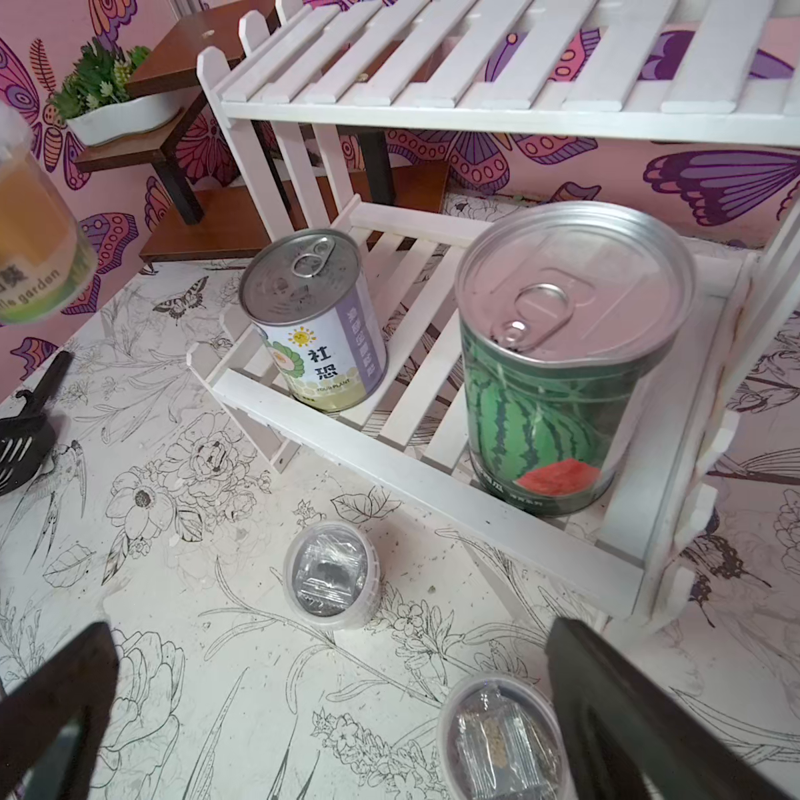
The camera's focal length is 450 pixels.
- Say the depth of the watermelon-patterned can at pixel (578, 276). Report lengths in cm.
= 15.9
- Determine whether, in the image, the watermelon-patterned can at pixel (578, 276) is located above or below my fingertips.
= above
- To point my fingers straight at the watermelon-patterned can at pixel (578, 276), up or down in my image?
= up
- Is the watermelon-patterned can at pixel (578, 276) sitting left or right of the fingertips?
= right
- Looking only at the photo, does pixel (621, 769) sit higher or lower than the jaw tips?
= lower
